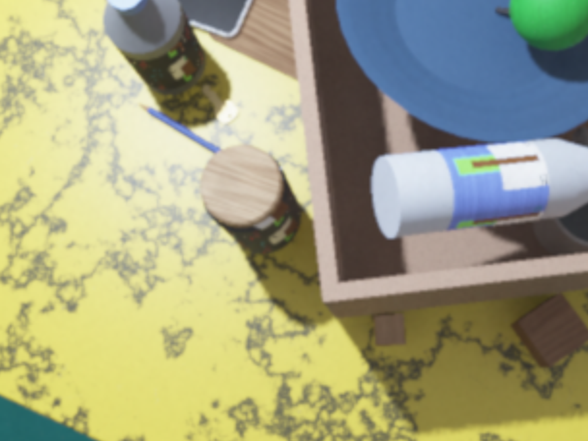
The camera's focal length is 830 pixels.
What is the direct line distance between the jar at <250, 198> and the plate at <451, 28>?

8.5 inches

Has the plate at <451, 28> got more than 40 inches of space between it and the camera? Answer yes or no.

No

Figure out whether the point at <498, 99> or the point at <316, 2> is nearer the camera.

The point at <498, 99>

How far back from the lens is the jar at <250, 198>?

24.9 inches

